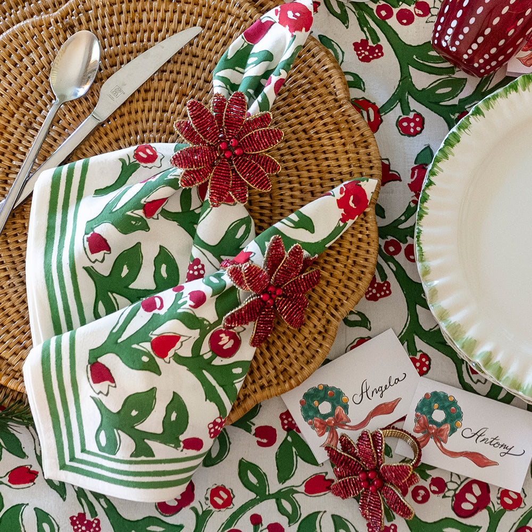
I'd like to know the width of the white place card located at column 354, row 393.

4 inches

Could you tell me how long the spoon bowl located at column 75, row 66 is in the real world?
1. 12 inches
2. 2 inches
3. 7 inches
4. 4 inches

2

The beaded poinsettia napkin ring located at column 226, row 148 is how far from the silver butter knife located at column 113, row 99?
1. 1 inch
2. 2 inches
3. 4 inches
4. 3 inches

3

